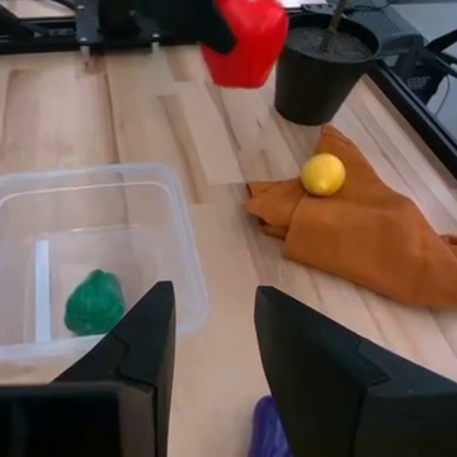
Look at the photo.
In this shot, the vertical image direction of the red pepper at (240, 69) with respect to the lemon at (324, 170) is up.
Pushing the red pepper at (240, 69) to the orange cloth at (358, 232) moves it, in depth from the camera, farther
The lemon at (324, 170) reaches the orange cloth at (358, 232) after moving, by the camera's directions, 14 mm right, 65 mm down and 47 mm back.
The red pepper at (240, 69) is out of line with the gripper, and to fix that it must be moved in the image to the left.
